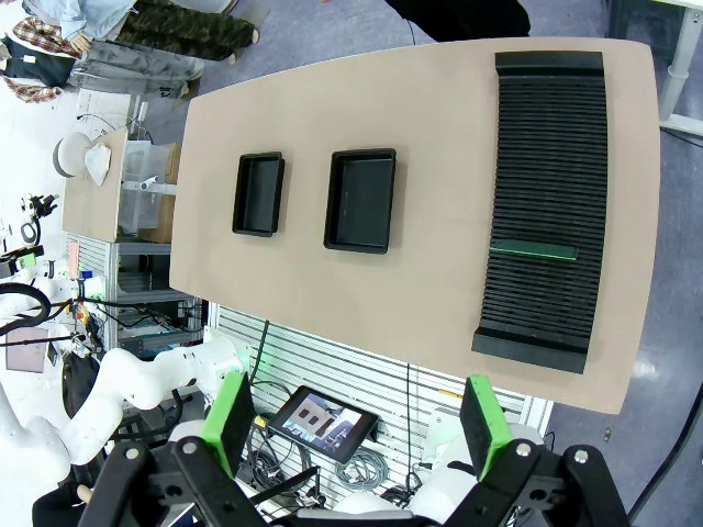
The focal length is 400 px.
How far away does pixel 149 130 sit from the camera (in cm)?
292.4

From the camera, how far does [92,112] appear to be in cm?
275.1

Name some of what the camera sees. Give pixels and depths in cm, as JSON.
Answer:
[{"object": "BCB", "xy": [533, 250], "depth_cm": 54.1}, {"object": "trays", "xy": [260, 194], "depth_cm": 89.6}]

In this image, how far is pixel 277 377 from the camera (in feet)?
3.539

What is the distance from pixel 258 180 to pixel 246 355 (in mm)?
531

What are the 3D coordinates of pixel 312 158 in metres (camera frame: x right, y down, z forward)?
(-0.082, -0.243, 0.809)

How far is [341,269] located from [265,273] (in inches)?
8.54

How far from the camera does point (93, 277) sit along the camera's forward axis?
1825mm

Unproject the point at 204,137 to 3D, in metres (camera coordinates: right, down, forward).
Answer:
(-0.419, -0.388, 1.030)

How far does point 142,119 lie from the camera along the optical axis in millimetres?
2984

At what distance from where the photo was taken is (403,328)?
0.700 m

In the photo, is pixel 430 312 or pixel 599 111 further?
pixel 430 312

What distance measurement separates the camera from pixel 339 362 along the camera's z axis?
0.951m

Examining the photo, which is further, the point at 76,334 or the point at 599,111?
the point at 76,334

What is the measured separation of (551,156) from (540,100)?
9.4cm

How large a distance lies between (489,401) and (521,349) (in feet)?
1.577

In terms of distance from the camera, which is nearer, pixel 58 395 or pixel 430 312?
pixel 430 312

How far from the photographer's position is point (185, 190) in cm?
108.8
